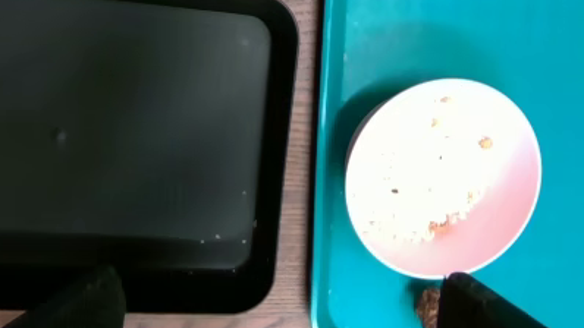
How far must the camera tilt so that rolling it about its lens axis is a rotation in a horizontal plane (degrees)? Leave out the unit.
16
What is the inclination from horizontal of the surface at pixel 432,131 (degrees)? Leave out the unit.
1
